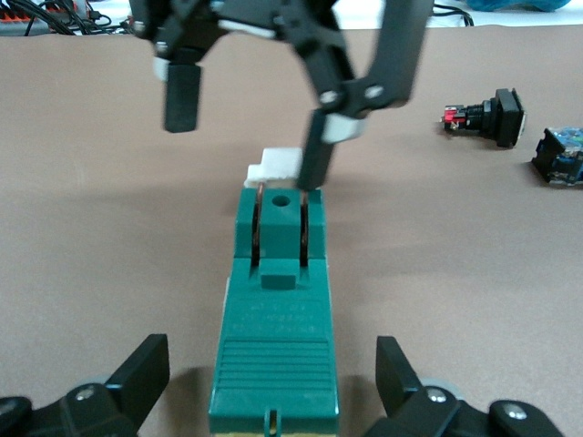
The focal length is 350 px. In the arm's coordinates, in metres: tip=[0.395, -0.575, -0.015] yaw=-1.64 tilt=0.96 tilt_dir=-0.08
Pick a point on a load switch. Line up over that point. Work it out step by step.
Load switch: pixel (278, 319)
Where the gripper would land: (272, 355)
Gap right in the picture: about 0.004 m
Gap up in the picture: about -0.003 m
Picture right, in the arm's axes = (cos(yaw), sin(yaw)) = (cos(-1.64), sin(-1.64)) = (-0.069, -0.998)
Picture up, in the arm's axes = (-sin(yaw), cos(yaw)) = (0.998, -0.069)
Move = gap right * picture right + gap up * picture up = 0.004 * (-0.069, -0.998) + (-0.003) * (0.998, -0.069) = (-0.003, -0.004) m
New position = tip + move = (0.395, -0.575) + (-0.003, -0.004) = (0.392, -0.579) m
Length of the move = sqrt((-0.003)^2 + (-0.004)^2) = 0.005 m
Lined up to begin with (within 0.02 m)? 0.005 < 0.02, so yes
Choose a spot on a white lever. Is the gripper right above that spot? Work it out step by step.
White lever: pixel (275, 165)
Where the gripper would land: (272, 355)
Gap right in the picture: about 0.002 m
Gap up in the picture: about 0.084 m
Picture right, in the arm's axes = (cos(yaw), sin(yaw)) = (cos(-1.64), sin(-1.64)) = (-0.069, -0.998)
Picture up, in the arm's axes = (-sin(yaw), cos(yaw)) = (0.998, -0.069)
Move = gap right * picture right + gap up * picture up = 0.002 * (-0.069, -0.998) + 0.084 * (0.998, -0.069) = (0.084, -0.008) m
New position = tip + move = (0.395, -0.575) + (0.084, -0.008) = (0.479, -0.583) m
Length of the move = sqrt(0.084^2 + (-0.008)^2) = 0.084 m
Lined up (within 0.02 m)? 0.084 >= 0.02, so no
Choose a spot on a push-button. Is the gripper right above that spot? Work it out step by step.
Push-button: pixel (487, 116)
Where the gripper would land: (272, 355)
Gap right in the picture: about 0.183 m
Gap up in the picture: about 0.207 m
Picture right, in the arm's axes = (cos(yaw), sin(yaw)) = (cos(-1.64), sin(-1.64)) = (-0.069, -0.998)
Picture up, in the arm's axes = (-sin(yaw), cos(yaw)) = (0.998, -0.069)
Move = gap right * picture right + gap up * picture up = 0.183 * (-0.069, -0.998) + 0.207 * (0.998, -0.069) = (0.194, -0.197) m
New position = tip + move = (0.395, -0.575) + (0.194, -0.197) = (0.589, -0.772) m
Length of the move = sqrt(0.194^2 + (-0.197)^2) = 0.276 m
Lined up (within 0.02 m)? 0.276 >= 0.02, so no
